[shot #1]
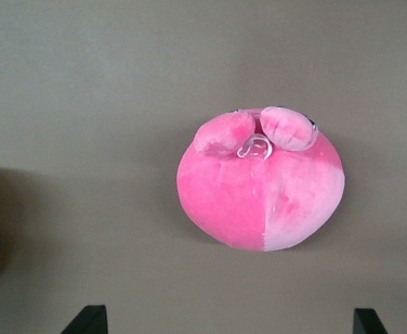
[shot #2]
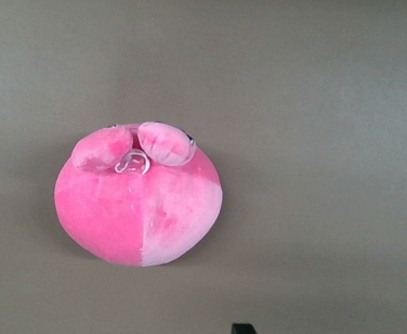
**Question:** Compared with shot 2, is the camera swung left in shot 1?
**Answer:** Yes

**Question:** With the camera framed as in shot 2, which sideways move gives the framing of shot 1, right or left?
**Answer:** Left

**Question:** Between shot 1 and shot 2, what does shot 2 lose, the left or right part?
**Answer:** Left

